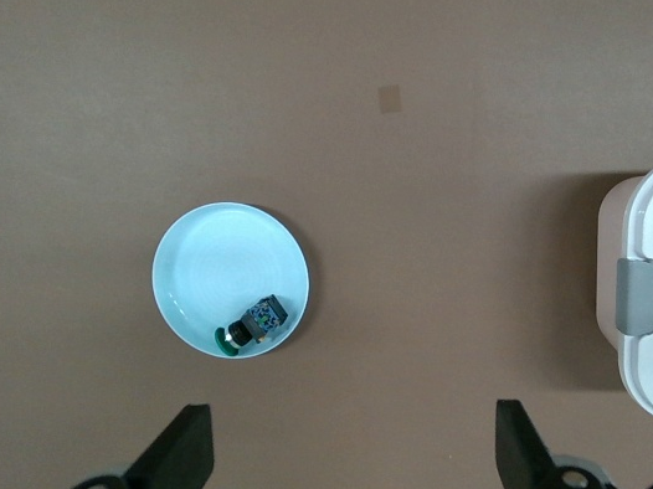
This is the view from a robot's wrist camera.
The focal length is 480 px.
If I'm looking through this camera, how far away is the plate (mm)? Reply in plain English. From the lens, the plate is about 571mm away.
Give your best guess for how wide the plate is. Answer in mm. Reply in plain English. The estimated width of the plate is 184mm.
